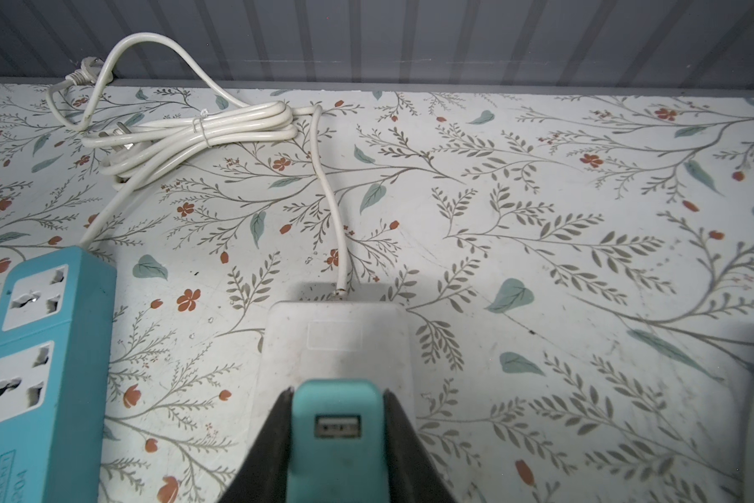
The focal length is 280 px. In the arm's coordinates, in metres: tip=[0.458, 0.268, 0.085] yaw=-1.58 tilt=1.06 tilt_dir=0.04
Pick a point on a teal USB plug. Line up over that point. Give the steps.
Teal USB plug: at (338, 461)
Going straight down, the gripper lands at: (335, 407)
Error right in the image ≈ 0.003 m
Error up in the image ≈ -0.013 m
Image right, in the arm's axes = (cos(yaw), sin(yaw)) = (cos(-1.58), sin(-1.58)) = (-0.009, -1.000)
Image up, in the arm's axes = (-sin(yaw), cos(yaw)) = (1.000, -0.009)
Move = error right × image right + error up × image up = 0.003 × (-0.009, -1.000) + (-0.013) × (1.000, -0.009) = (-0.013, -0.003) m
Goal = tip + move = (0.458, 0.268) + (-0.013, -0.003) = (0.445, 0.265) m
Distance to move = √((-0.013)² + (-0.003)²) = 0.013 m
Already lined up (within 0.02 m)? 0.013 < 0.02, so yes
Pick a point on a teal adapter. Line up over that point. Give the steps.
Teal adapter: at (27, 456)
Going straight down, the gripper lands at: (335, 407)
Error right in the image ≈ -0.150 m
Error up in the image ≈ -0.013 m
Image right, in the arm's axes = (cos(yaw), sin(yaw)) = (cos(-1.58), sin(-1.58)) = (-0.009, -1.000)
Image up, in the arm's axes = (-sin(yaw), cos(yaw)) = (1.000, -0.009)
Move = error right × image right + error up × image up = -0.150 × (-0.009, -1.000) + (-0.013) × (1.000, -0.009) = (-0.012, 0.150) m
Goal = tip + move = (0.458, 0.268) + (-0.012, 0.150) = (0.446, 0.418) m
Distance to move = √((-0.012)² + 0.150²) = 0.150 m
Already lined up (within 0.02 m)? 0.150 ≥ 0.02, so no
